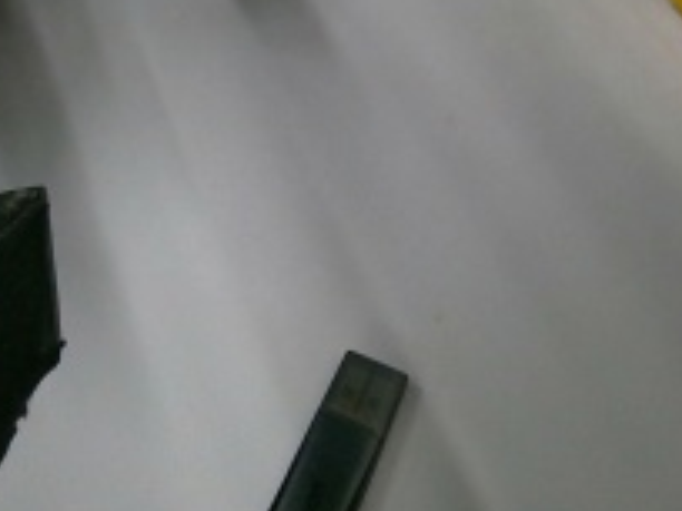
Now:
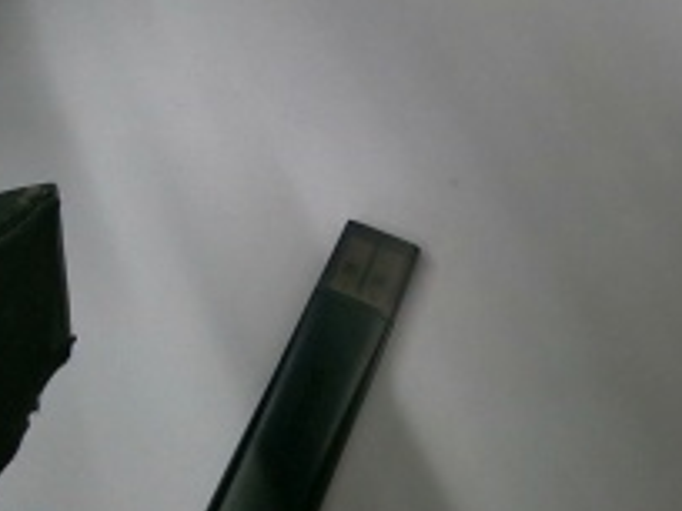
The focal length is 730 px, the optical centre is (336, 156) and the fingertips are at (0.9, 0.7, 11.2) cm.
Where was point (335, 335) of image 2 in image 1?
[335, 450]
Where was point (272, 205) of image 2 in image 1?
[282, 338]
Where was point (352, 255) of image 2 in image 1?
[350, 381]
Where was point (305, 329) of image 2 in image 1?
[308, 445]
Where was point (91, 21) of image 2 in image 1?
[134, 172]
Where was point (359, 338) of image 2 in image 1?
[355, 454]
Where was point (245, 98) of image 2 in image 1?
[261, 242]
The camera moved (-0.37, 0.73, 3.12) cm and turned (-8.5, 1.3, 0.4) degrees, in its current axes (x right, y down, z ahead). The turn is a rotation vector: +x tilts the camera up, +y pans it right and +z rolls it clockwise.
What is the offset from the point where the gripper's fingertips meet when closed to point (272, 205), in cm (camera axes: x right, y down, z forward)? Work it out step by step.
Match in image 1: (282, 338)
Lens distortion: small, but the shift is too small to rely on once the turn is undone
Depth ≈ 15.6 cm
Right of the camera = (x − centre x) × depth / focal length = (272 − 336) × 15.6 / 730 = -1.4 cm
Down from the camera = (y − centre y) × depth / focal length = (205 − 156) × 15.6 / 730 = 1.0 cm
Offset = (right, down, depth) − fingertips = (-1.4, 1.0, 15.6) − (0.9, 0.7, 11.2) = (-2.3, 0.3, 4.4) cm
Between the fingers? no
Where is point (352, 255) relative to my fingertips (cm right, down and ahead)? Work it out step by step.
Match in image 1: (350, 381)
Lens distortion: small
Without the rotation = (350, 381) rotated by (8.5, -1.3, -0.4) degrees = (334, 267)
Parallax in x = 334 − 352 = -18 px
Pixels from centre = 334 − 336 = -2 px
Depth = (focal length × move right − pixels from centre × move ahead) / parallax = (730 × (-0.37) − (-2) × 3.12) / (-18) = (-270.1 − (-6.24)) / (-18) = -263.86 / (-18) = 14.7 cm
Right of the camera = (x − centre x) × depth / focal length = (352 − 336) × 14.7 / 730 = 0.3 cm
Down from the camera = (y − centre y) × depth / focal length = (255 − 156) × 14.7 / 730 = 2.0 cm
Offset = (right, down, depth) − fingertips = (0.3, 2.0, 14.7) − (0.9, 0.7, 11.2) = (-0.6, 1.3, 3.5) cm
Between the fingers? no
